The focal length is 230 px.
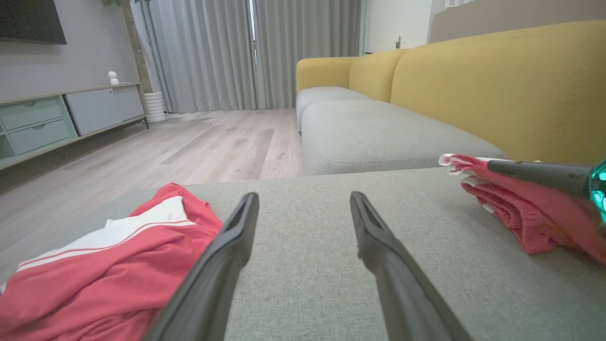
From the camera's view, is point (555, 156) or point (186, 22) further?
point (186, 22)

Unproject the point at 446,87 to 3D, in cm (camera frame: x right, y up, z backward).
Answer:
(61.3, 39.8, -97.6)

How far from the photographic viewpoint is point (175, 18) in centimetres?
303.7

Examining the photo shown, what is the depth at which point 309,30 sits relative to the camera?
3.193 meters

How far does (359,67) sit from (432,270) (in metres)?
2.374

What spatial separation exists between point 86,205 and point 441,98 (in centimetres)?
175.8

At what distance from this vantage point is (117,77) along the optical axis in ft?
8.343

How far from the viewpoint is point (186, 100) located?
3.466 m

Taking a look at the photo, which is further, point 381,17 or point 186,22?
point 186,22

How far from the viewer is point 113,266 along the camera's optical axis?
0.169 meters

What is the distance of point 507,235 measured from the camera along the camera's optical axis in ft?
0.821

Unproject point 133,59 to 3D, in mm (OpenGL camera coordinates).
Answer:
(-1983, 1421, -2635)

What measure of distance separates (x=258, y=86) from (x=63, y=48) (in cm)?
213.6

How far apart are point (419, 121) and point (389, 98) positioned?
842 millimetres

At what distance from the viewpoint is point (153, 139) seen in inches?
85.68

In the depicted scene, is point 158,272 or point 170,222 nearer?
point 158,272

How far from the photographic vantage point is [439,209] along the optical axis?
0.987ft

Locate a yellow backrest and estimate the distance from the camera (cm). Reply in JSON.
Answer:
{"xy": [496, 85], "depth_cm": 71.7}
